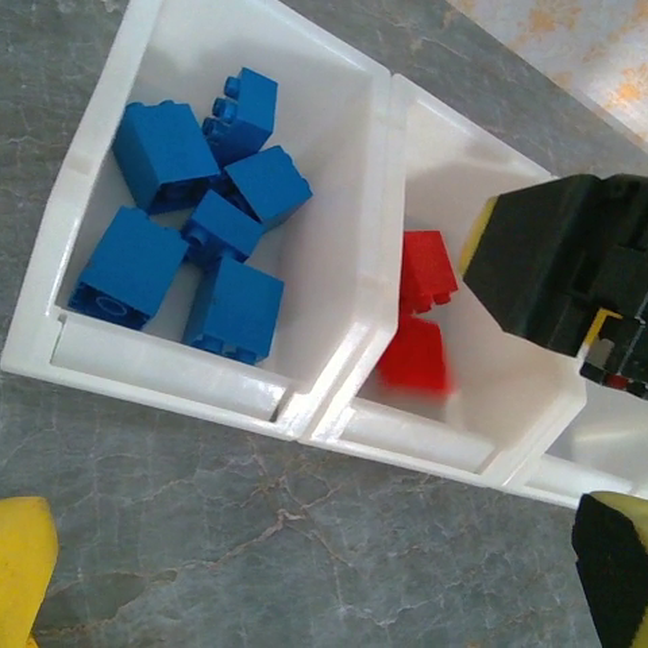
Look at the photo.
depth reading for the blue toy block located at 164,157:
234 millimeters.
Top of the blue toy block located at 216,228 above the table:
35 millimeters.
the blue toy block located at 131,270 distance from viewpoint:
211 millimeters.
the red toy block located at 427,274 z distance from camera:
297 millimeters.
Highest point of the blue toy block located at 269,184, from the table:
35 millimeters.
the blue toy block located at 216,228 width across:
31 millimeters.
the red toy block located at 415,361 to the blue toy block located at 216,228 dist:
128 millimeters.
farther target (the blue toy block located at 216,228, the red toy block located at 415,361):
The red toy block.
